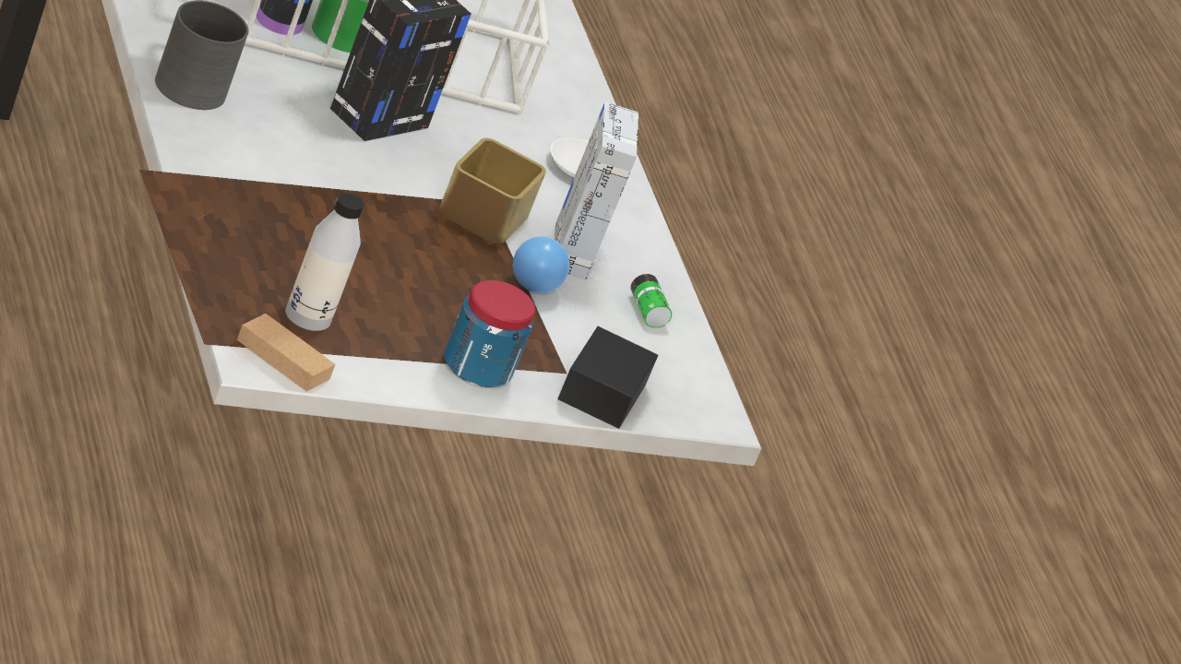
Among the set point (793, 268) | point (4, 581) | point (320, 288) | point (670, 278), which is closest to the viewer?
point (320, 288)

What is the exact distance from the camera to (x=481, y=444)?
21.117ft

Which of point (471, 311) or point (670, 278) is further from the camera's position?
point (670, 278)

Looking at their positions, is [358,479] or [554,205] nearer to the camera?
[554,205]

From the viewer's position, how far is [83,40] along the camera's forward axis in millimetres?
6960

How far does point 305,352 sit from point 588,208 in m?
0.46

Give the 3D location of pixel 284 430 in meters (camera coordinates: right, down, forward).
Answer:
(-0.439, 0.141, 6.302)

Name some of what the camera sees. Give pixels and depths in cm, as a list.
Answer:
- box [597, 186]: 505.1 cm

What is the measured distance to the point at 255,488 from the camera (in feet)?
20.24

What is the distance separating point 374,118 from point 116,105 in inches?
67.93

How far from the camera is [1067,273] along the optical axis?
7.40 meters

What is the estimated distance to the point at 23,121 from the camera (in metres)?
6.72

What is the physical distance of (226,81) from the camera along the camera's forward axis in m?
5.13

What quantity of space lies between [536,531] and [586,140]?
1101 mm

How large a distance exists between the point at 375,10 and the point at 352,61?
0.08 metres

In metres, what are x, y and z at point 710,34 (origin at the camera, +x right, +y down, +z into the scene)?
(0.210, -0.518, 7.654)

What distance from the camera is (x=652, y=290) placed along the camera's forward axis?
5.09 m

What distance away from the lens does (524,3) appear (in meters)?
5.47
